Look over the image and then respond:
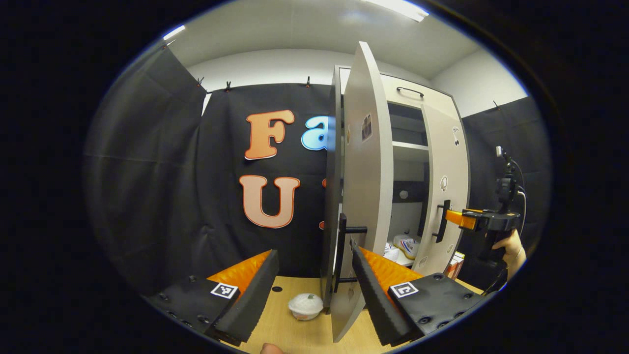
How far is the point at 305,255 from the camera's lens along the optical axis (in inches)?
31.73

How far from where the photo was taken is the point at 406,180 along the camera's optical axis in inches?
27.50

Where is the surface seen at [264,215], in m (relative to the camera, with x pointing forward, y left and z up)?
(0.786, 0.265, -0.223)

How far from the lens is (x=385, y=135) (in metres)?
0.159

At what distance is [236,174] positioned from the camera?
2.544 ft

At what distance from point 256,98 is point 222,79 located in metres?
0.438

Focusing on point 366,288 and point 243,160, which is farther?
point 243,160

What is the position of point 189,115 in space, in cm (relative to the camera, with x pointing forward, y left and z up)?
(54.9, 63.4, 36.3)

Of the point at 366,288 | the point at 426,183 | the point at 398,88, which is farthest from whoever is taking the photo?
the point at 426,183

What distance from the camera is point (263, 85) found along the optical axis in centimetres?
79.9

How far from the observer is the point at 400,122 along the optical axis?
589 millimetres

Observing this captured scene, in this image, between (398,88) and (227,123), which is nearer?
(398,88)

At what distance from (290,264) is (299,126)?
0.901m

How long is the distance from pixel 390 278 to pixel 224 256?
0.939 metres

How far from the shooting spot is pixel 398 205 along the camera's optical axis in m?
0.697

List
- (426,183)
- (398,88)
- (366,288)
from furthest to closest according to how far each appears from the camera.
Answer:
(426,183)
(398,88)
(366,288)

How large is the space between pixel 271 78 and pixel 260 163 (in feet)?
2.322

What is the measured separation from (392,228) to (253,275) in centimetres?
78.0

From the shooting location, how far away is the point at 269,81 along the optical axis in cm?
86.4

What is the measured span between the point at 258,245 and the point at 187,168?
61.4 centimetres

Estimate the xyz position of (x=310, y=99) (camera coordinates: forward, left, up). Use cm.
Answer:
(81.5, 2.2, 52.2)

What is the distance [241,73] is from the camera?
2.728 ft
